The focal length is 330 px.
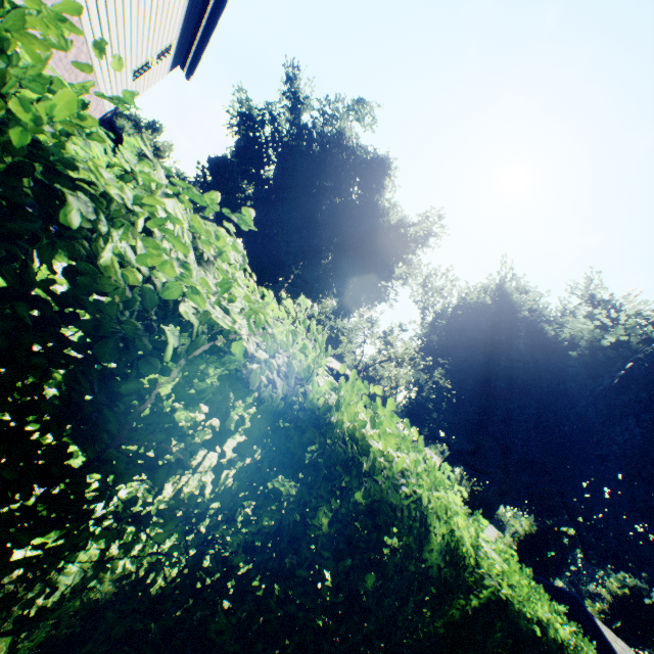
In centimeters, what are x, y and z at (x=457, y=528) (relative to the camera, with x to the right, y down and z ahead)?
(108, 168, 272)

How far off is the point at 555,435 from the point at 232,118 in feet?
143

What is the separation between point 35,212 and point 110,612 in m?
1.51

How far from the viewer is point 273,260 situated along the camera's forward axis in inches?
1542

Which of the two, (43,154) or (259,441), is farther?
(259,441)

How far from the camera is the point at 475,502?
2584 centimetres

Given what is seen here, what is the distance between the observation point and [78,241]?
952 millimetres

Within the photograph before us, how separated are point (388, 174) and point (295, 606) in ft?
131

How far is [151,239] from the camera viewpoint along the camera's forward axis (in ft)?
2.97

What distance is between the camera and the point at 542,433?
21.9m

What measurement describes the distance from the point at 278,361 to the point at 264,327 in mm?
907

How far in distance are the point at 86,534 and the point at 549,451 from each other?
89.9 feet

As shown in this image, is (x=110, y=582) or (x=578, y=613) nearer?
(x=110, y=582)

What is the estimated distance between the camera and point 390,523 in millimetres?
2131

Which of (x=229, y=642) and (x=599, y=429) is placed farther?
(x=599, y=429)

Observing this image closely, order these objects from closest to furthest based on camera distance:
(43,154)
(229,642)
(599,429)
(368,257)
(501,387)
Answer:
(43,154) < (229,642) < (599,429) < (501,387) < (368,257)

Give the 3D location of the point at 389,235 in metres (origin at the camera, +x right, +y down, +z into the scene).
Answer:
(6.00, -8.73, 31.20)

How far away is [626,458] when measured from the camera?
1975 cm

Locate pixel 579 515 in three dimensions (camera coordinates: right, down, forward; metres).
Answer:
(19.00, 14.16, 24.56)

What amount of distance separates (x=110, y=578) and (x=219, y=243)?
2779mm

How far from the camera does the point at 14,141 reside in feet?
2.41

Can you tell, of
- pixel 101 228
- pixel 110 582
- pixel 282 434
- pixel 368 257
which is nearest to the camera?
pixel 101 228

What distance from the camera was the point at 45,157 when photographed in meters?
0.91
